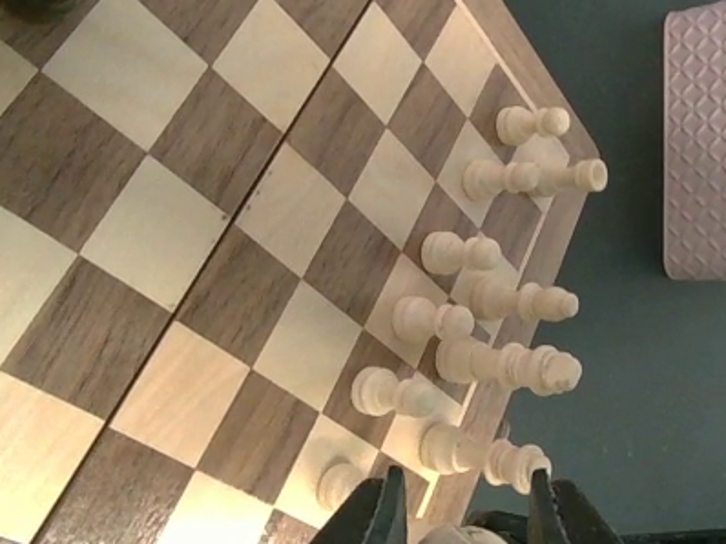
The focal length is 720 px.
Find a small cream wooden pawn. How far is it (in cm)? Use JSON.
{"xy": [520, 125], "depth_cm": 28.1}
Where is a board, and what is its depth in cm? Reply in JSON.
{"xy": [172, 198], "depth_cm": 18.6}
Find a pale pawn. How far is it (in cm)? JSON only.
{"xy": [447, 252], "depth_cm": 25.0}
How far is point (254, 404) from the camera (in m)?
0.20
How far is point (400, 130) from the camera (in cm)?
24.6
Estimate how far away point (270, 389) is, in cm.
20.9
